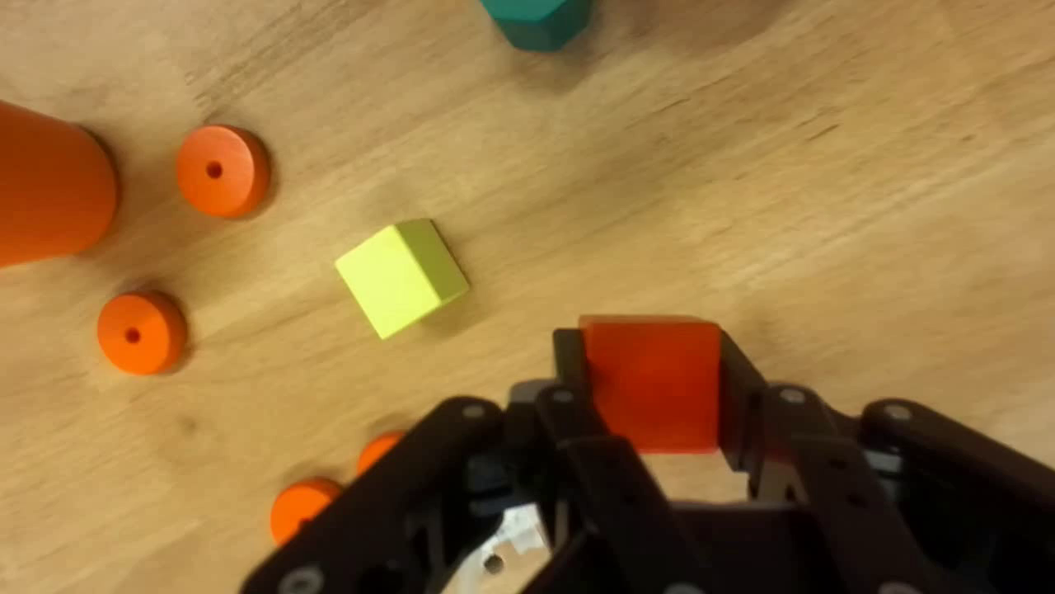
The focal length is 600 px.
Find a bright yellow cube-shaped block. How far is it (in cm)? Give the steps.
Position in the image: (405, 279)
Endpoints: (357, 301), (446, 247)
Apparent span = √((446 − 357)² + (301 − 247)²) = 104 px
True span ≈ 4.0 cm
Depth = focal length × true span ÷ apparent span = 600 × 4.0 ÷ 104 = 23.1 cm
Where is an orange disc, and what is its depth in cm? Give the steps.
Position in the image: (221, 159)
Endpoints: (176, 171), (269, 171)
Apparent span = 269 − 176 = 93 px
True span ≈ 3.8 cm
Depth = focal length × true span ÷ apparent span = 600 × 3.8 ÷ 93 = 24.5 cm
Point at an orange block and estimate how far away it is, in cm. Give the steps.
Position in the image: (654, 355)
Endpoints: (649, 452), (650, 317)
Apparent span = √((650 − 649)² + (452 − 317)²) = 135 px
True span ≈ 3.3 cm
Depth = focal length × true span ÷ apparent span = 600 × 3.3 ÷ 135 = 14.7 cm
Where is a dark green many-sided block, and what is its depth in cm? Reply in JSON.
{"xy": [540, 23], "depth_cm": 19.5}
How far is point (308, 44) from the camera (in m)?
0.242
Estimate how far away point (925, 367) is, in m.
0.225
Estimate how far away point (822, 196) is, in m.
0.222
